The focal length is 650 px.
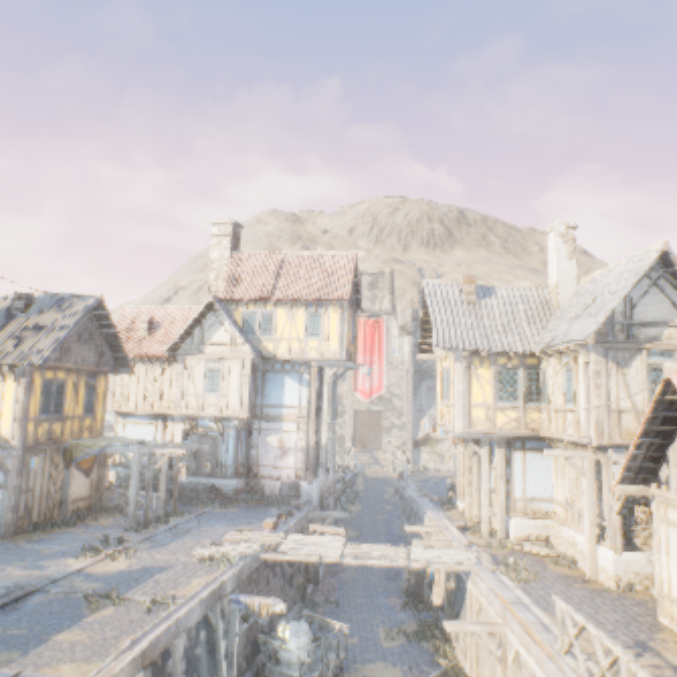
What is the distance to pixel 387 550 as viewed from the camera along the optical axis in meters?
21.5

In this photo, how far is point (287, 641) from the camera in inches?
697

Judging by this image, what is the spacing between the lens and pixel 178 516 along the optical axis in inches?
1067

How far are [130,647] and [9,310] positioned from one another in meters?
16.8

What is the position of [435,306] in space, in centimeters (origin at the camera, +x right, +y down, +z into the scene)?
(381, -131, 2557)

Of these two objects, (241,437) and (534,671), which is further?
(241,437)

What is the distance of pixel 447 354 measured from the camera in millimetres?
25664

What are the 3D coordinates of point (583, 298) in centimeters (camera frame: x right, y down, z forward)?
(871, -148, 2325)

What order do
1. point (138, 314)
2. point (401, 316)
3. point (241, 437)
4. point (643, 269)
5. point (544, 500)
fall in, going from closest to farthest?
1. point (643, 269)
2. point (544, 500)
3. point (241, 437)
4. point (138, 314)
5. point (401, 316)

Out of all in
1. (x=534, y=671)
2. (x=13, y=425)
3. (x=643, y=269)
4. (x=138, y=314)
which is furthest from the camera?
(x=138, y=314)

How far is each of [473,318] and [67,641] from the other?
680 inches

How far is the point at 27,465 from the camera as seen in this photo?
76.1ft

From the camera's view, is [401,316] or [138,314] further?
[401,316]

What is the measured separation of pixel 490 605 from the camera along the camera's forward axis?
60.2 feet

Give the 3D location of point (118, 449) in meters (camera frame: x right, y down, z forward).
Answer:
(-8.49, 4.23, 25.05)

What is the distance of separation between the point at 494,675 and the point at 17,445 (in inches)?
665

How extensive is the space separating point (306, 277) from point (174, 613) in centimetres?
2087

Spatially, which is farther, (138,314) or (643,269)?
(138,314)

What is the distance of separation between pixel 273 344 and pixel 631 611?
20121mm

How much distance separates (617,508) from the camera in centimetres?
1924

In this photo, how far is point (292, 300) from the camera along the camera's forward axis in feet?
107

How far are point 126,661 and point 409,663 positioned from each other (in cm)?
1193

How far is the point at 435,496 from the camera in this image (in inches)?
1403
